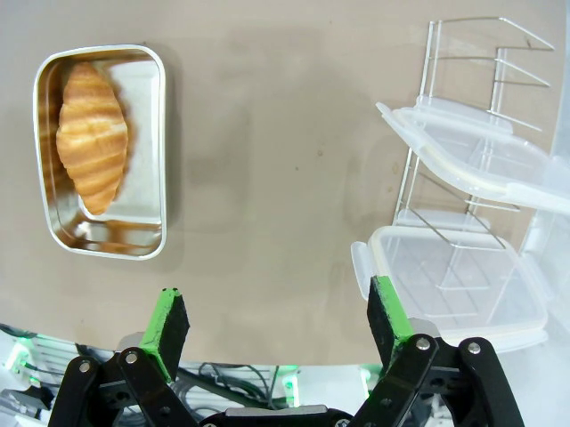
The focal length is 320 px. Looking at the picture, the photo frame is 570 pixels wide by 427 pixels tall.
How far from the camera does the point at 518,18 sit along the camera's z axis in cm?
23.6

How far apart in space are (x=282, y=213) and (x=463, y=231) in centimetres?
21.2

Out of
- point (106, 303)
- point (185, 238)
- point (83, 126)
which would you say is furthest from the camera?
point (106, 303)

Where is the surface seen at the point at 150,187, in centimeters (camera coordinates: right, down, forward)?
(-13.2, -3.2, 30.2)

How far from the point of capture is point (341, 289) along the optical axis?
14.41 inches

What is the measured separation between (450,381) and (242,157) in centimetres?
25.4

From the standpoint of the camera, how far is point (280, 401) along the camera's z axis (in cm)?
61.9

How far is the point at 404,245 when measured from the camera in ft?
0.995

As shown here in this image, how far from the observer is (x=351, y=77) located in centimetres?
26.9

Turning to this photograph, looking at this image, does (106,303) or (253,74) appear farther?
(106,303)

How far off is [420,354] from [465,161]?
284mm

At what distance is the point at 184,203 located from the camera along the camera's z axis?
1.020 feet

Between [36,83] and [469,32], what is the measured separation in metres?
0.406

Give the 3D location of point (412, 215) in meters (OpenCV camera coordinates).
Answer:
(0.138, -0.004, 0.329)

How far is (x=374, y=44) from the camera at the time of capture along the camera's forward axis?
256 mm

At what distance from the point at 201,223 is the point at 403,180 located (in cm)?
21.0

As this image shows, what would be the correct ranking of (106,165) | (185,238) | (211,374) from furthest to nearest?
(211,374) → (185,238) → (106,165)

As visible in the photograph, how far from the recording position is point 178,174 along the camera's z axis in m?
0.299

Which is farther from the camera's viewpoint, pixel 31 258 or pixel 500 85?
pixel 31 258

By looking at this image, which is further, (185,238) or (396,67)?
(185,238)

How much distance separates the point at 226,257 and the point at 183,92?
17.5 centimetres

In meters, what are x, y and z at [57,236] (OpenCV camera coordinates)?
(-0.221, 0.016, 0.261)

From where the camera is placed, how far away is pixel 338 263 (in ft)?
1.149
